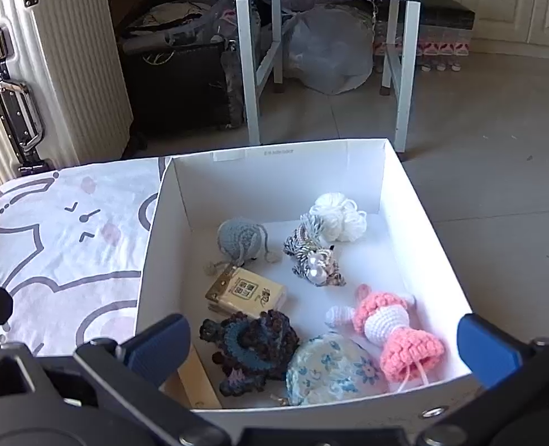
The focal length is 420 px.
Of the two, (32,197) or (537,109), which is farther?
(537,109)

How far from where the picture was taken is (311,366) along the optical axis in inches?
14.20

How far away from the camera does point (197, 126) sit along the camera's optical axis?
42.03 inches

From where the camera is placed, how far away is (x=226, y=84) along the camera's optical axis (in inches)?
39.32

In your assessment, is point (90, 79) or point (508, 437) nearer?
point (508, 437)

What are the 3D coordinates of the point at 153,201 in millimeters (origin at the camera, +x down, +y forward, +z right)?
(-32, 618, -186)

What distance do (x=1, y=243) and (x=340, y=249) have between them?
54.1 cm

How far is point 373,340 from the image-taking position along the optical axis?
0.39 m

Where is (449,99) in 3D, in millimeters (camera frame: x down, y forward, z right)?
(-385, 1164, 537)

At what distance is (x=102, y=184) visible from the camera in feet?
2.14

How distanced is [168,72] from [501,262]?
871 mm

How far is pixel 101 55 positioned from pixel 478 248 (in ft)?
2.89

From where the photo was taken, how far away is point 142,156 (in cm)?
104.3

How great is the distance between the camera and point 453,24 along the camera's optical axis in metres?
1.18

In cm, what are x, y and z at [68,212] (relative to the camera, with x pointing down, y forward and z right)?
(-1.4, 61.3, -33.5)

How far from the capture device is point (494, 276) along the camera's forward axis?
0.66 meters

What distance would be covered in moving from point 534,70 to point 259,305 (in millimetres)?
1567

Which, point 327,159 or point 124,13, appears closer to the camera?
point 327,159

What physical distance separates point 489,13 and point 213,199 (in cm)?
150.0

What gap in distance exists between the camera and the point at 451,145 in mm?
977

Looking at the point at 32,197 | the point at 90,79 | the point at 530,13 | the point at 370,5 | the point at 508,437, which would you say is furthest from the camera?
the point at 530,13

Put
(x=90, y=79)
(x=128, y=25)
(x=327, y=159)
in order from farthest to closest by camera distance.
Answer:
1. (x=128, y=25)
2. (x=90, y=79)
3. (x=327, y=159)

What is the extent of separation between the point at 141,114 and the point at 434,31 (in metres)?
0.96
